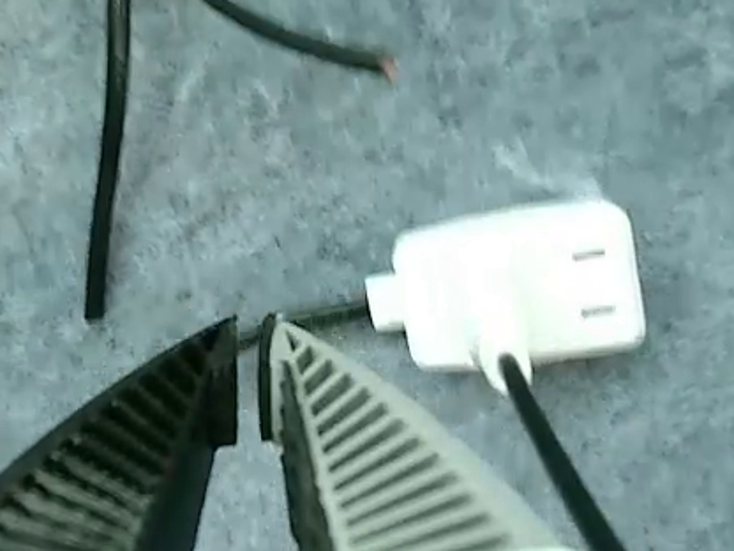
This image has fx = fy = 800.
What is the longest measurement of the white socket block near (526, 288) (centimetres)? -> Probably 5.4 cm.
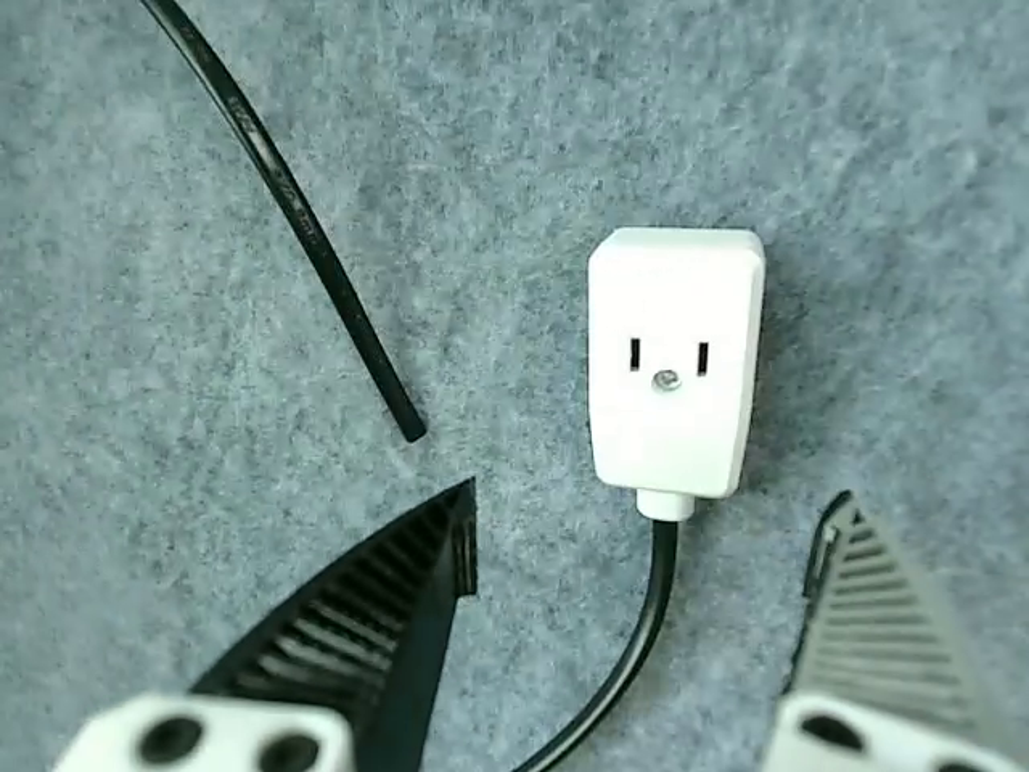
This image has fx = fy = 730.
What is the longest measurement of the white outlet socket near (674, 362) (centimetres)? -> Probably 5.5 cm.
